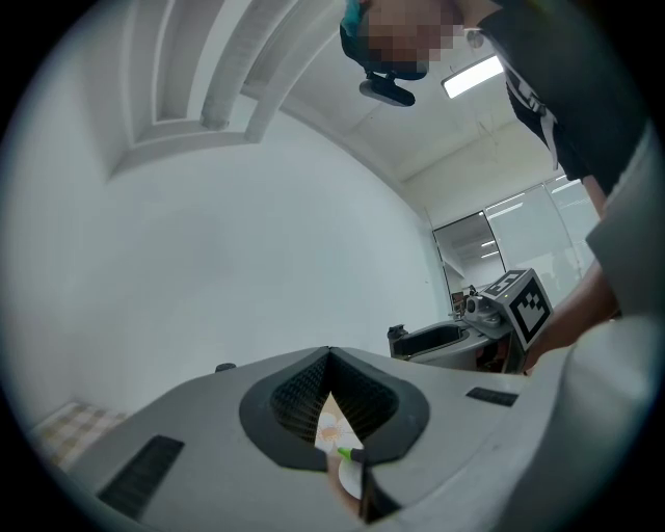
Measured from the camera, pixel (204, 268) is 40.0 cm away.
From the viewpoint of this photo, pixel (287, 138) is 78.8 cm away.
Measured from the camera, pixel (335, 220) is 85.0 cm away.
